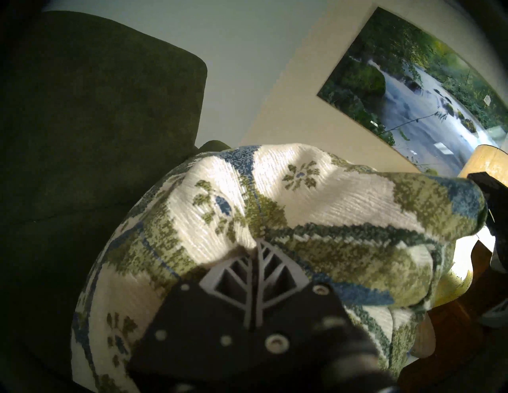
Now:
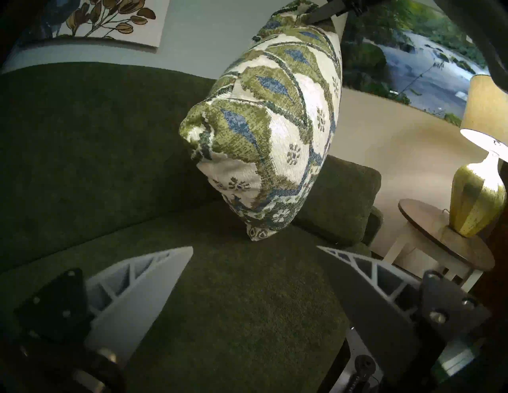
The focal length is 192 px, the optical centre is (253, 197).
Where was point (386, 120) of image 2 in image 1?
[362, 155]
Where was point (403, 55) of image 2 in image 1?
[406, 91]
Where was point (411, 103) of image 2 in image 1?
[395, 145]
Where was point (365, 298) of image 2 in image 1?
on the gripper
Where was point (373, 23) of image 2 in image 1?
[386, 47]
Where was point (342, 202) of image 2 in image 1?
hidden
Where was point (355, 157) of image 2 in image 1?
hidden
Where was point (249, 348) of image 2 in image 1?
out of view
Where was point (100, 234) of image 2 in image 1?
out of view
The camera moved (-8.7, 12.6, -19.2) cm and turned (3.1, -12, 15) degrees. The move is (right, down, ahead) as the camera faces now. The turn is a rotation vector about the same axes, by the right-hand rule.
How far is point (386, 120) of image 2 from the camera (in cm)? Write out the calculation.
Match in image 1: (362, 155)
Lens distortion: too large to triangulate
Depth ≈ 125.4 cm
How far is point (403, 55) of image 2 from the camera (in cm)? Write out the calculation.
Match in image 1: (406, 91)
Lens distortion: too large to triangulate
Depth ≈ 103.6 cm
